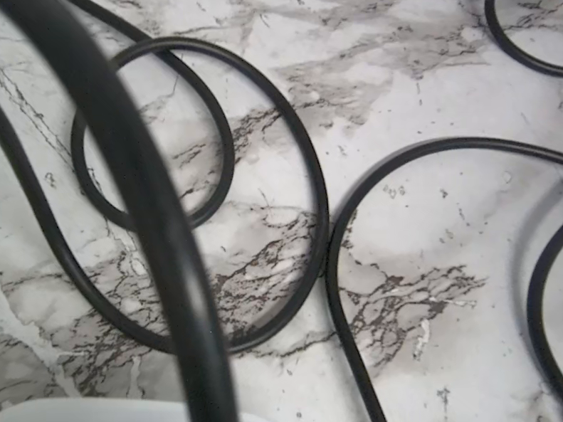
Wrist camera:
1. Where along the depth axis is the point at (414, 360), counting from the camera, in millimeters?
It's about 177 millimeters away.
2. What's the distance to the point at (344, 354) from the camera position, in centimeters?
16.9 centimeters.
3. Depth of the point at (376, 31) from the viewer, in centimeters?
Looks like 25.3 centimeters.
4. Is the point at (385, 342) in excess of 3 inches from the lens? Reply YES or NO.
YES
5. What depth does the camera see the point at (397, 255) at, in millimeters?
That's 196 millimeters.
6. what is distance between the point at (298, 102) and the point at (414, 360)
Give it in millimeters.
Somewhere around 109 millimeters.
